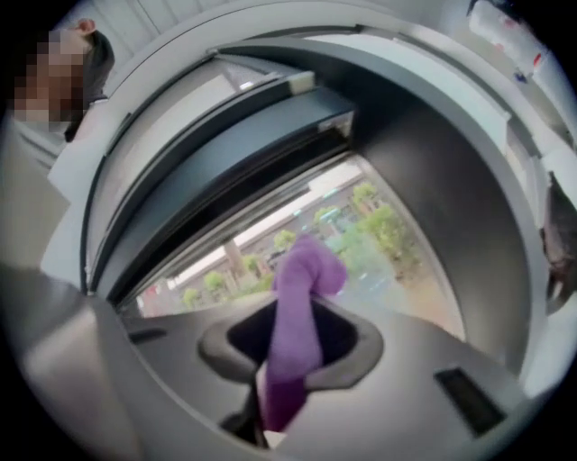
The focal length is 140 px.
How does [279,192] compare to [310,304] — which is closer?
[310,304]

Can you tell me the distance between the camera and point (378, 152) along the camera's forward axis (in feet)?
0.424

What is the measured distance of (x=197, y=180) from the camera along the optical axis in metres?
0.112

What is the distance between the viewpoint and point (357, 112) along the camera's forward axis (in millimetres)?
110

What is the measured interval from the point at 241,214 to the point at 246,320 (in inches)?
5.36

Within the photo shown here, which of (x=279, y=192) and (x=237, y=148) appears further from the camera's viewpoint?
(x=279, y=192)

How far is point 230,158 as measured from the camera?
110 millimetres

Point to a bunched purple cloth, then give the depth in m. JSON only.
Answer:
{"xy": [302, 296], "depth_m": 0.093}

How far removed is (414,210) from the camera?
0.128 m

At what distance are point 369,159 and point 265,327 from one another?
20.9 cm

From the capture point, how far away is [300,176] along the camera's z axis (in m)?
0.172

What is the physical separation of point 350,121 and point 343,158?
52 millimetres

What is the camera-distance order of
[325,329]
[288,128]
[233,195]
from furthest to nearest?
[233,195] → [288,128] → [325,329]

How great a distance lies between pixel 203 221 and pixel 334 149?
0.641 ft

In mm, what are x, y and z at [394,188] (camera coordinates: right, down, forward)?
(129, -49, 141)

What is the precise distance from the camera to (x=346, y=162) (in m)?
0.173

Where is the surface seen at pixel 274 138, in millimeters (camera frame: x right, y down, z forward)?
(-15, -82, 109)

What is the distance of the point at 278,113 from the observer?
113 millimetres
